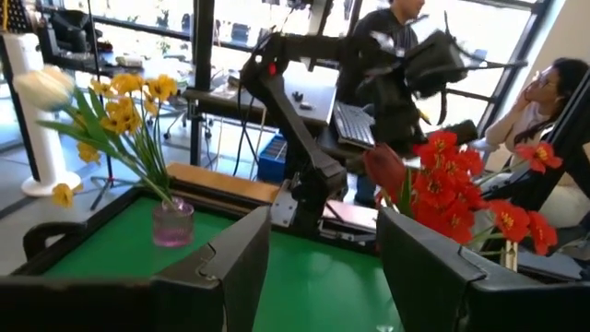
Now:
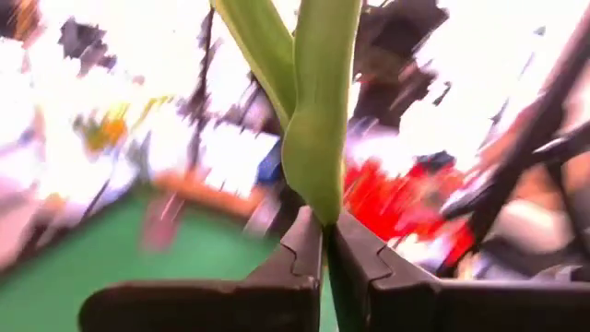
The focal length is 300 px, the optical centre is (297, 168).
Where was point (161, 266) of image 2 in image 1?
hidden
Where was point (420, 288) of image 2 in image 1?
on the gripper
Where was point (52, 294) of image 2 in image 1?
hidden
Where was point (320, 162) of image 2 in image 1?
moved
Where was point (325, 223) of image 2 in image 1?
on the gripper
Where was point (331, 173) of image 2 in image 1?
moved
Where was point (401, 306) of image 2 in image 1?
on the gripper
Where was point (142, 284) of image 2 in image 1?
on the gripper
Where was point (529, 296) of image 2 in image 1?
on the gripper
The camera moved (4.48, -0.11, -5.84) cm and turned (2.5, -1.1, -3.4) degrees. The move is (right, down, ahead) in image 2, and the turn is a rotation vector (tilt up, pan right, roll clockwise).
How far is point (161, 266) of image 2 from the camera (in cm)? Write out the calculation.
In image 1: hidden, so can't triangulate
Depth by eye ≈ 53.0 cm
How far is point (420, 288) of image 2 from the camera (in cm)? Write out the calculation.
In image 1: it moves with the camera, so can't triangulate
Depth by eye ≈ 4.1 cm
